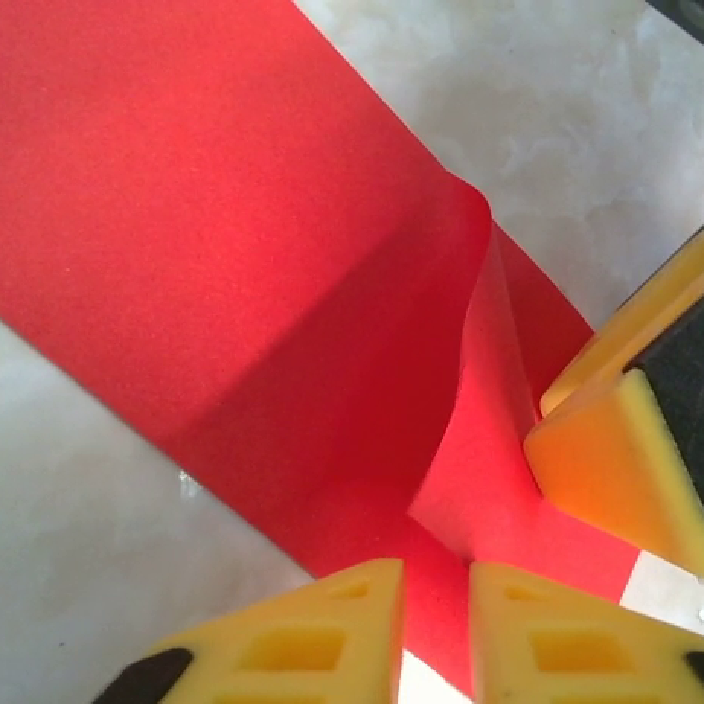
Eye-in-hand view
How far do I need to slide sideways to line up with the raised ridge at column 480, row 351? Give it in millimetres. 10 right
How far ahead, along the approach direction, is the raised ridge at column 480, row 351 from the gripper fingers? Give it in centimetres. 6.5
